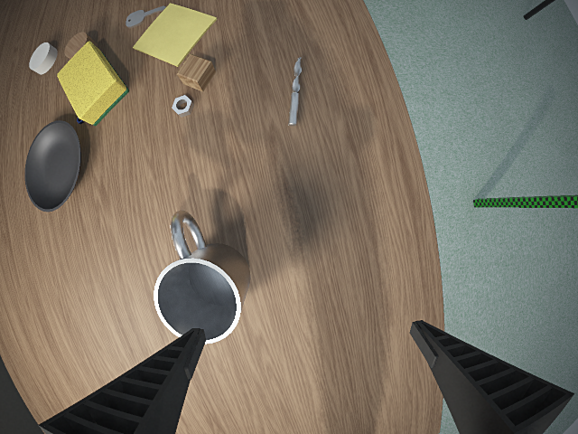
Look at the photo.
The segment joining the tile located at column 174, row 33 and the nut located at column 179, row 102 has a length of 10 cm.
The camera's distance to the surface at column 419, row 271 comes out to 27 cm.
In this image, the depth of the mug located at column 201, row 284 is roughly 26 cm.
